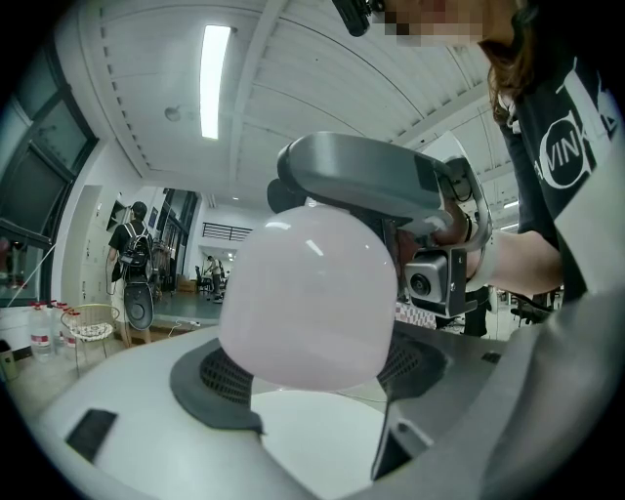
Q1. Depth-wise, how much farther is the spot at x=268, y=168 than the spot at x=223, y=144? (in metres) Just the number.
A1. 0.63

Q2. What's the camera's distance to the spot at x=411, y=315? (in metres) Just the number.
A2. 1.50

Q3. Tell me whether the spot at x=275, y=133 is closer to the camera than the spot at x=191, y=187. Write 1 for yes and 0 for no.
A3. 1

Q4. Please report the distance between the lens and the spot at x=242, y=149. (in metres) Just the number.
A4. 1.85

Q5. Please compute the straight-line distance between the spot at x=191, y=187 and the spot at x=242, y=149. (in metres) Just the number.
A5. 1.36

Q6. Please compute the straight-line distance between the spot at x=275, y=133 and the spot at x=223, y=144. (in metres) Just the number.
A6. 0.82

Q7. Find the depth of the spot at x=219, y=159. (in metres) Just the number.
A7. 1.96

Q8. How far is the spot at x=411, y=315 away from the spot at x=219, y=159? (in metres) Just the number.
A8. 3.59

